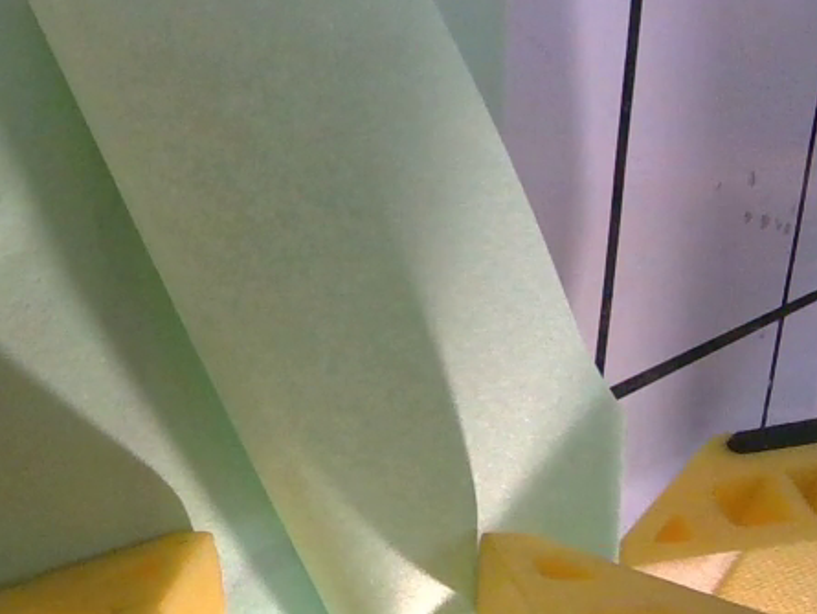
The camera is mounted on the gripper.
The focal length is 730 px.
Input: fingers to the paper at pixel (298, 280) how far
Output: The distance from the fingertips to the paper at pixel (298, 280) is 4.0cm.
